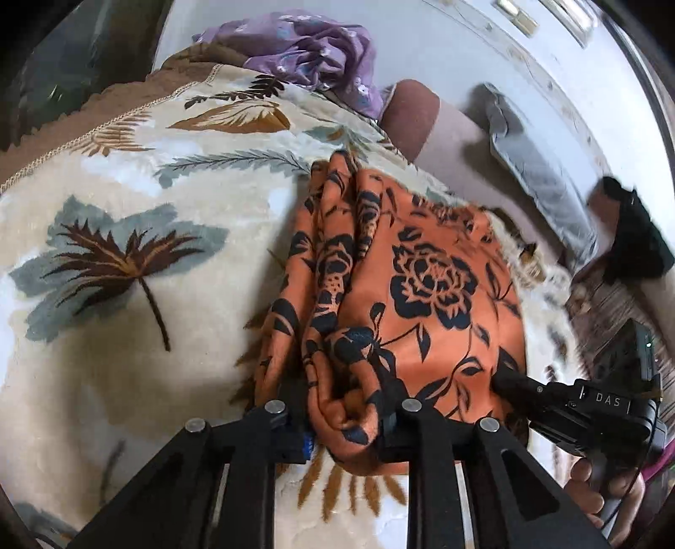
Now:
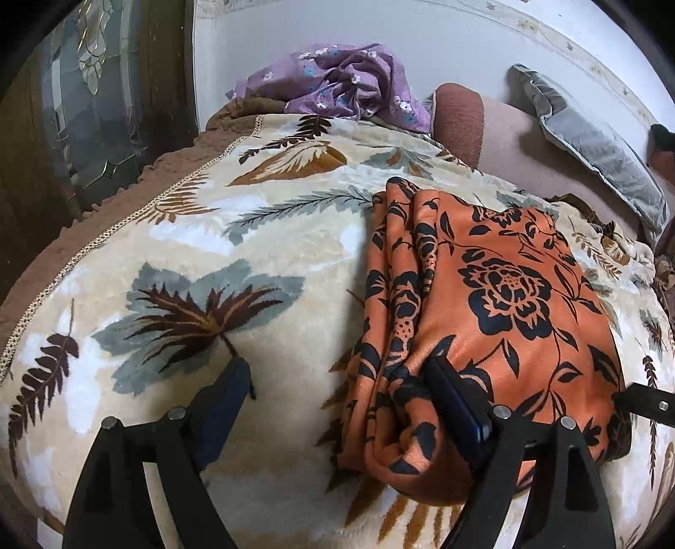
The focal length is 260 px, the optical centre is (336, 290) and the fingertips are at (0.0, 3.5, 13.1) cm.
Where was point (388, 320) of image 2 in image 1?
[315, 277]
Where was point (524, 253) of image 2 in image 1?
[458, 245]
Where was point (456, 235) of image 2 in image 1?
[398, 210]
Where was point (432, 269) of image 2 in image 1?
[370, 236]
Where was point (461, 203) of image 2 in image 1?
[401, 187]
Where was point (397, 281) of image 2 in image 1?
[329, 242]
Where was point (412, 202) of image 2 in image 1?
[353, 175]
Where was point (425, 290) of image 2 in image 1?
[360, 254]
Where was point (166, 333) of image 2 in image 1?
[84, 273]
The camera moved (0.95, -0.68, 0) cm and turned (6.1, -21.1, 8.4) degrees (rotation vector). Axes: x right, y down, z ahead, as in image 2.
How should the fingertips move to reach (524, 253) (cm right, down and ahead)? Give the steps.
Same point in image 1: (458, 245)
Lens distortion: too large to triangulate
Depth by eye ≈ 17.2 cm
Right of the camera ≈ 15.6 cm
Down from the camera ≈ -3.1 cm
Offset = (right, down, depth) - fingertips = (15.6, -3.1, 17.2) - (0.0, 3.5, 13.1) = (15.6, -6.6, 4.1) cm
Would closing now pinch that exact spot? no
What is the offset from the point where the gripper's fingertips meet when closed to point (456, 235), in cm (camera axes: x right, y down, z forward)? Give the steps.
Same point in image 1: (398, 210)
Lens distortion: too large to triangulate
Depth by eye ≈ 19.7 cm
Right of the camera ≈ 10.0 cm
Down from the camera ≈ -4.6 cm
Offset = (right, down, depth) - fingertips = (10.0, -4.6, 19.7) - (0.0, 3.5, 13.1) = (10.0, -8.1, 6.6) cm
Would closing now pinch that exact spot? no
